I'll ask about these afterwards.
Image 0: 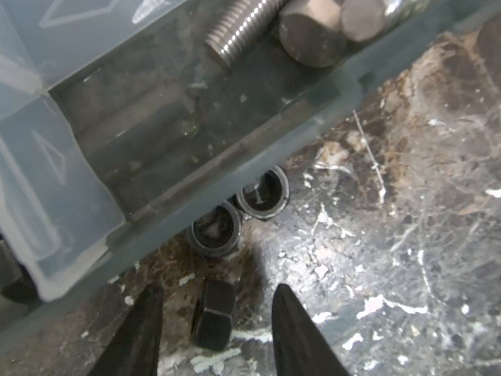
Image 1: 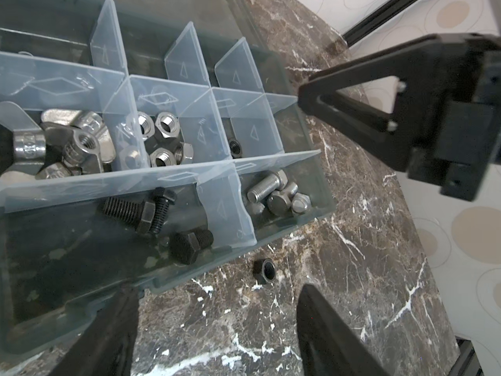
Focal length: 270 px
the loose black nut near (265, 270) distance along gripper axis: 4.9 in
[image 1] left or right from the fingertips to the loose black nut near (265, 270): right
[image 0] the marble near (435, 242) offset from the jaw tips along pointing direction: 0.9 in
